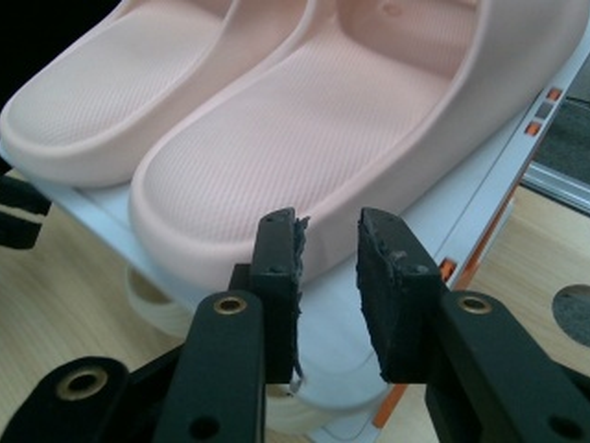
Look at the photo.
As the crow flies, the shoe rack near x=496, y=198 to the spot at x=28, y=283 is forty centimetres.
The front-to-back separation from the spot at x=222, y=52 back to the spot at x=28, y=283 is seventeen centimetres.
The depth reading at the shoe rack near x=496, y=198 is sixteen centimetres.
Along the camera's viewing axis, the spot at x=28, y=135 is nineteen centimetres out.
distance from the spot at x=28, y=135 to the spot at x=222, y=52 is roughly ten centimetres
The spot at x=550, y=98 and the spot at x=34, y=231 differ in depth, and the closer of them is the spot at x=550, y=98.
